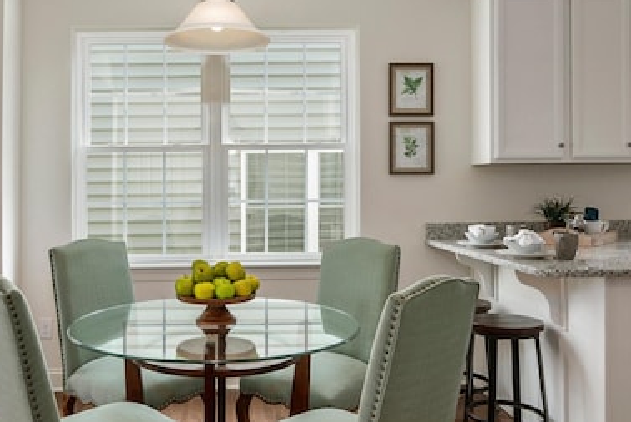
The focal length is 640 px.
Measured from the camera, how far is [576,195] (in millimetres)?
4255

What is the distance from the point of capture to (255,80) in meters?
4.05

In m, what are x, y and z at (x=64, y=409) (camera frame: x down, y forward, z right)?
(0.86, 2.64, -1.09)

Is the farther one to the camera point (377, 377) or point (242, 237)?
point (242, 237)

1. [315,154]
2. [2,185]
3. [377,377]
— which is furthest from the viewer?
[315,154]

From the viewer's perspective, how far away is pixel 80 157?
391cm

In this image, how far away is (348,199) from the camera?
4139 millimetres

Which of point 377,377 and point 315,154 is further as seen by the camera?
point 315,154

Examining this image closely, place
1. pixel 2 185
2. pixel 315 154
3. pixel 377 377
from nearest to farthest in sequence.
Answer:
pixel 377 377
pixel 2 185
pixel 315 154

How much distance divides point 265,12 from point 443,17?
112cm

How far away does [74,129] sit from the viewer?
3.87 metres

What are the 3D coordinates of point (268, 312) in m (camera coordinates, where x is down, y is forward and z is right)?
(0.41, 2.56, -0.19)

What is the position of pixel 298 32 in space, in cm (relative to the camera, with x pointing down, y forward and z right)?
(-113, 404, -11)

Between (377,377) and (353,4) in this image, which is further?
(353,4)

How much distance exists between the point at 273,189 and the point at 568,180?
187cm

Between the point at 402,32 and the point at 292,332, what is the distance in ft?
8.23

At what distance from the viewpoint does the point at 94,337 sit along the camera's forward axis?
2.09 metres

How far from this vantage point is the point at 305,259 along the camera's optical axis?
4.08 m

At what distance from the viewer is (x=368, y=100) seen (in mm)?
4090

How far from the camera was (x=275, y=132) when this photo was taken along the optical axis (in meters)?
4.08

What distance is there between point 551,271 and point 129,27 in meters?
2.79

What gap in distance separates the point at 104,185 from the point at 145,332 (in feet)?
6.59

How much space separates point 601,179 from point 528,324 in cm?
162
